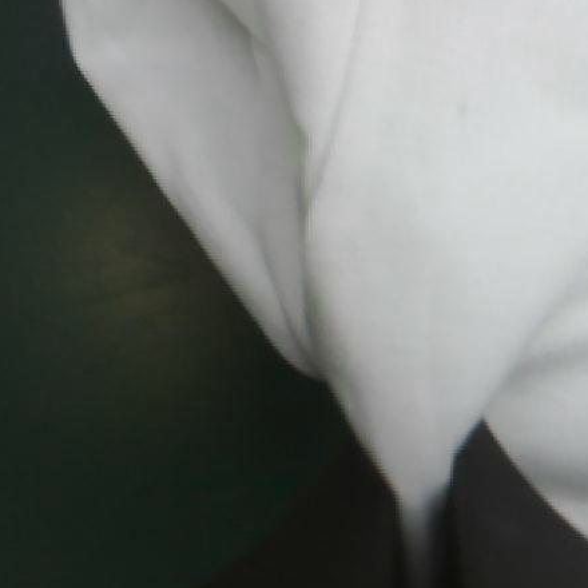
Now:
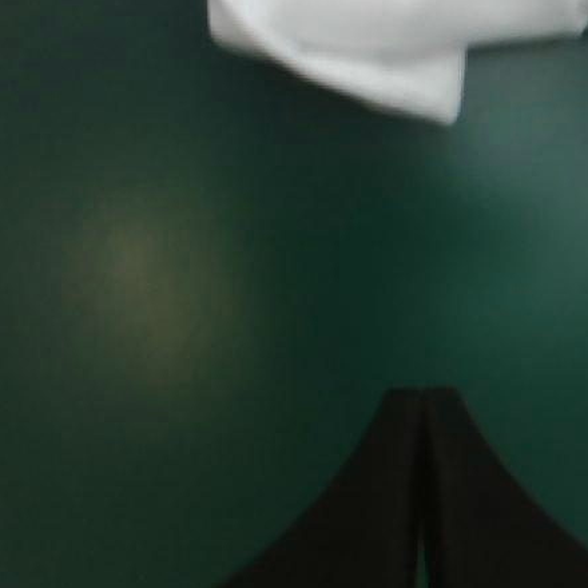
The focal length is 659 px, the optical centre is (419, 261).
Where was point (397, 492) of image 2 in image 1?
on the gripper
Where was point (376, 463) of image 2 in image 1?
on the gripper
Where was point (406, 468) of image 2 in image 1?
on the gripper
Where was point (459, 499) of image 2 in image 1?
on the gripper
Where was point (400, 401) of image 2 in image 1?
on the gripper
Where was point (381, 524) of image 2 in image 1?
on the gripper
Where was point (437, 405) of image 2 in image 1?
on the gripper
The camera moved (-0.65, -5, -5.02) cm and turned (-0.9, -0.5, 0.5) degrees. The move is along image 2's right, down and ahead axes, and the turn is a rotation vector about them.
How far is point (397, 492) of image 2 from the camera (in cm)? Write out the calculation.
In image 1: it moves with the camera, so can't triangulate
Estimated depth: about 8.2 cm
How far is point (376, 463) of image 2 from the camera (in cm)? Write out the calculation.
In image 1: it moves with the camera, so can't triangulate
Estimated depth: about 8.9 cm
